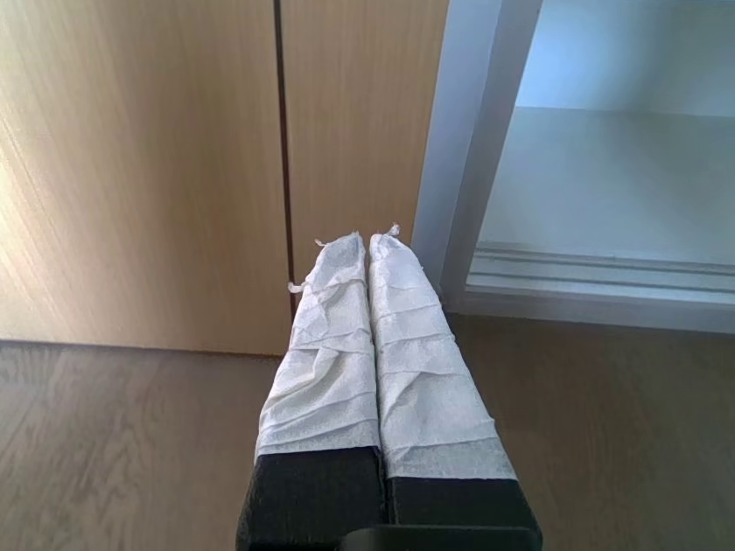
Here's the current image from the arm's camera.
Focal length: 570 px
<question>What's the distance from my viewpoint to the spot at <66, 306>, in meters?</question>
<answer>It's 0.817 m away.</answer>
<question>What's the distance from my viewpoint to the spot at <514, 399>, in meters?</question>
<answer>It's 0.897 m away.</answer>
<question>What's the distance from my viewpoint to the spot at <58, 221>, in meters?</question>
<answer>It's 0.694 m away.</answer>
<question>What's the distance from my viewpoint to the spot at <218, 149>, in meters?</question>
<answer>It's 0.625 m away.</answer>
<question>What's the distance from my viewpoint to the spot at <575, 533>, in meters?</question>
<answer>It's 0.762 m away.</answer>
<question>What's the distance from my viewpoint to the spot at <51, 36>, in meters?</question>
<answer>It's 0.524 m away.</answer>
